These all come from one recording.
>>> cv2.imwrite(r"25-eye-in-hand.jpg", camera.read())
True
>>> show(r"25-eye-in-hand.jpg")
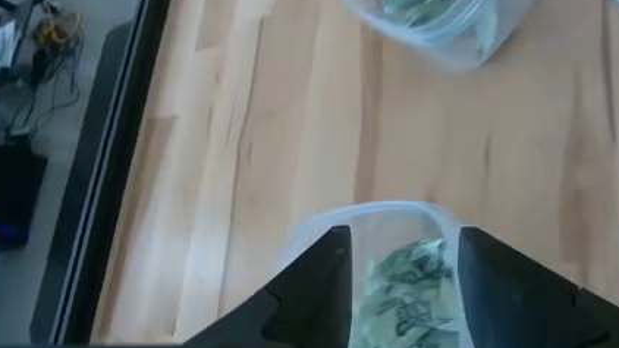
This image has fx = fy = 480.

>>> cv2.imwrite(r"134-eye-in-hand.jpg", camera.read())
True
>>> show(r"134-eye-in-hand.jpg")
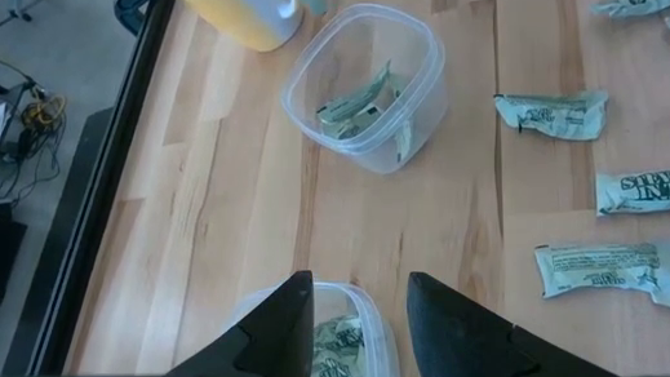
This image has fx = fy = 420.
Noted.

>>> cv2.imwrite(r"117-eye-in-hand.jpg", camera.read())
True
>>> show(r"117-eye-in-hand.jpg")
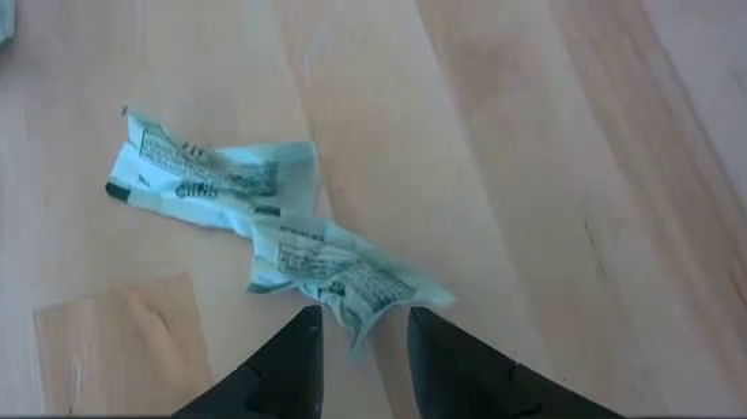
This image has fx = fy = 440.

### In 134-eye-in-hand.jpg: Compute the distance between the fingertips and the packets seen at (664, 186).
16 cm

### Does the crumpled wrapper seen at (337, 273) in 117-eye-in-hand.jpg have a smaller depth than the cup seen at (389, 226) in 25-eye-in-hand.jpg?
yes

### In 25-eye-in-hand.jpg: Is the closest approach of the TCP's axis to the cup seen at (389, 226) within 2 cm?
no

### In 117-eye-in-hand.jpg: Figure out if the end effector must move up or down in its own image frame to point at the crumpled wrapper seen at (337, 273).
up

